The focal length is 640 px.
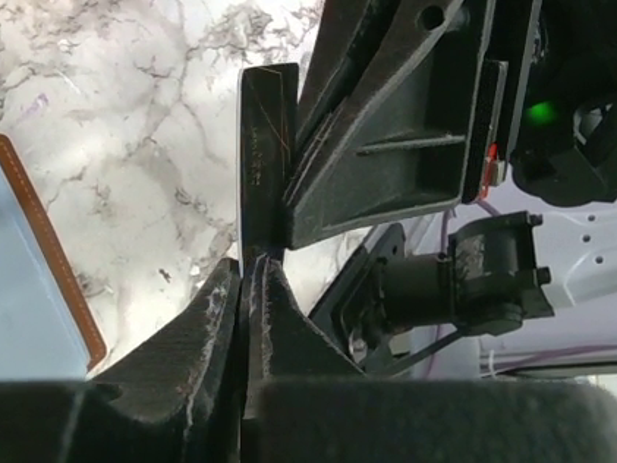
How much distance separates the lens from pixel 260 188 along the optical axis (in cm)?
17.2

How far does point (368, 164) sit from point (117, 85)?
175 mm

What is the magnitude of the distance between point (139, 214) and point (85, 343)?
7.4 cm

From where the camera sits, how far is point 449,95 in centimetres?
20.7

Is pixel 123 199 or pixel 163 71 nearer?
pixel 123 199

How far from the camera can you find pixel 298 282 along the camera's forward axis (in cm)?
45.4

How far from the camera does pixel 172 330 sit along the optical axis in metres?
0.098

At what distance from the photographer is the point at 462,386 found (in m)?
0.035

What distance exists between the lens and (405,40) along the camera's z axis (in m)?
0.186

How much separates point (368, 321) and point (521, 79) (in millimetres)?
338

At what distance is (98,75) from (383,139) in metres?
0.171

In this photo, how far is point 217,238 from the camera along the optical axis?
373mm

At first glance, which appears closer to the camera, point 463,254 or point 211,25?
point 211,25

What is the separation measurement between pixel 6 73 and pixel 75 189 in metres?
0.057

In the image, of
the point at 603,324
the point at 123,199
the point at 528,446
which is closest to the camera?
the point at 528,446

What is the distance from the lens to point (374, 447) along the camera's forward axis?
0.033 meters

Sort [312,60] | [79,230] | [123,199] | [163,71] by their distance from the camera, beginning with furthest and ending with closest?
[163,71] > [123,199] > [79,230] > [312,60]

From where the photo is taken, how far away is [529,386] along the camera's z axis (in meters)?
0.035

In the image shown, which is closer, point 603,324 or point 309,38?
point 309,38

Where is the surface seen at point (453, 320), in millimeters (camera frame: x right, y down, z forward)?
(118, 72, 529)

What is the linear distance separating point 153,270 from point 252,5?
0.236 metres

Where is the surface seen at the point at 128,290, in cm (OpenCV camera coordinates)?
(-8.6, 2.8, 29.9)

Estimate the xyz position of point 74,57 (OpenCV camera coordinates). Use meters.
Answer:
(-0.110, -0.081, 0.288)
